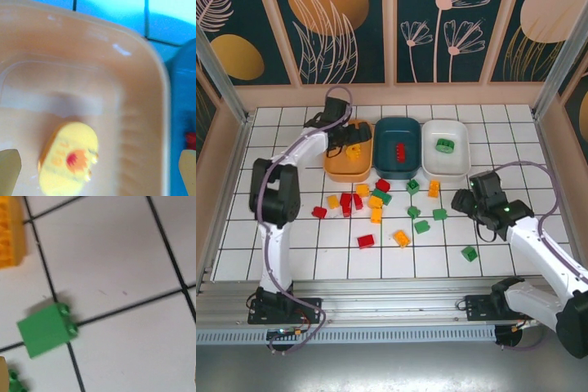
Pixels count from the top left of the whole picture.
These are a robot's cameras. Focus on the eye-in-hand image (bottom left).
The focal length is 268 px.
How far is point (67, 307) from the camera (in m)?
0.212
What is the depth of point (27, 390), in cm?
22.4
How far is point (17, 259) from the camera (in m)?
0.217
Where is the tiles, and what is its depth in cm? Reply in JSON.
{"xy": [101, 251], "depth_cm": 21.5}
